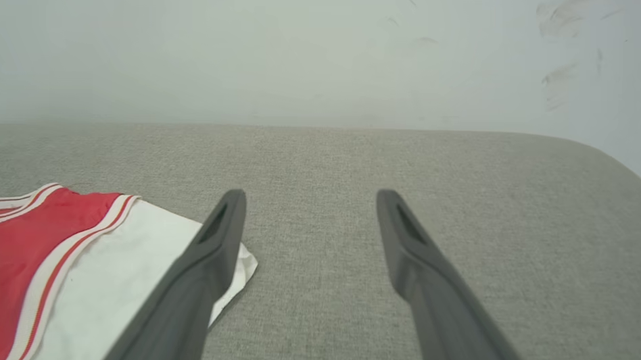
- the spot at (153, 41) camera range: 51 centimeters
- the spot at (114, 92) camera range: 57 centimeters
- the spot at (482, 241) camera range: 25 centimeters
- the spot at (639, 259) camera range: 24 centimeters
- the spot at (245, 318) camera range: 19 centimeters
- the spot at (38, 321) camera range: 17 centimeters
